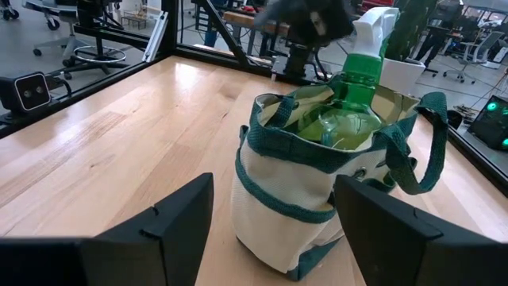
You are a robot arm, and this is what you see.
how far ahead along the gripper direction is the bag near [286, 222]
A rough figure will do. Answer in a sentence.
The along-axis distance from the fingertips to the bag works out to 0.05 meters.

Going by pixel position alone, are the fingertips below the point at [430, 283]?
No.

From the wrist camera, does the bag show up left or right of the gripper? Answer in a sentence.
With the gripper as reference, the bag sits to the right.

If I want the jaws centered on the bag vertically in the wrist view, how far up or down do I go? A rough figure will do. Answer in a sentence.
In the eye-in-hand camera, the up/down gap between the gripper's aim and the bag is 0.06 meters down.

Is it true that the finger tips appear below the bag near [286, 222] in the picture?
No.

